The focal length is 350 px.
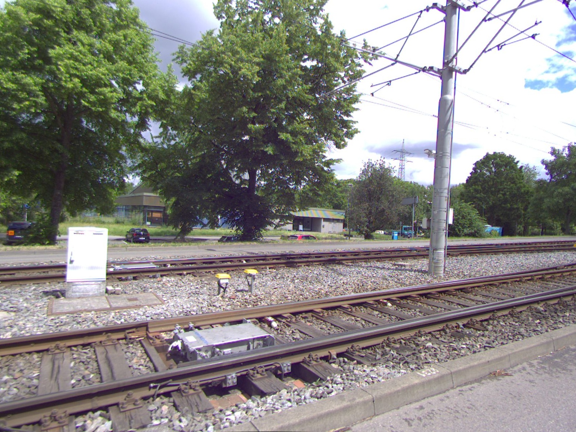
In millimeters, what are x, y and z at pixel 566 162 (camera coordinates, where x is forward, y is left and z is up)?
(42911, -32159, 5973)

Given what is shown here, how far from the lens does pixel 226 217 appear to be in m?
20.2

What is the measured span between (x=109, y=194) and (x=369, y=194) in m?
22.8

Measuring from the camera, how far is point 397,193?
106 ft

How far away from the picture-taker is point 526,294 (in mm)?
6890

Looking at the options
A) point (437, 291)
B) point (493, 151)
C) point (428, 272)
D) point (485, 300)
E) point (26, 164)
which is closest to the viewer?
point (485, 300)

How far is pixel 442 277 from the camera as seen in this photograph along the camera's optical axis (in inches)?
358

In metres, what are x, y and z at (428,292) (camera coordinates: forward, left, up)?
(7.28, -2.82, -1.48)

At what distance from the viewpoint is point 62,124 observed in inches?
592

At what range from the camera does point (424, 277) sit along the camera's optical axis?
907 centimetres

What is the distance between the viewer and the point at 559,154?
44.9 metres

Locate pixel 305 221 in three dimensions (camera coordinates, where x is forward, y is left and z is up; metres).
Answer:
(71.71, -3.42, -1.08)

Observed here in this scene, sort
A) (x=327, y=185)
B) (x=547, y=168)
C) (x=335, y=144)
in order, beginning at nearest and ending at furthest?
(x=335, y=144)
(x=327, y=185)
(x=547, y=168)

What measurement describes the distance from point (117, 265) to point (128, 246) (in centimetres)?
588

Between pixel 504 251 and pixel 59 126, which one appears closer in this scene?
pixel 59 126

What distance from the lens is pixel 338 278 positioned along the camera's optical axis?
8.28m

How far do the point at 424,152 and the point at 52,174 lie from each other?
1498cm

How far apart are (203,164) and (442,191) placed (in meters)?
13.3

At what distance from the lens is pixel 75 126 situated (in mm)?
16044

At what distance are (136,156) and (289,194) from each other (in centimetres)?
976

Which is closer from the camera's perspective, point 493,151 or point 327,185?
point 327,185

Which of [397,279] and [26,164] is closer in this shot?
[397,279]

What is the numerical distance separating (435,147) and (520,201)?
57.6 metres
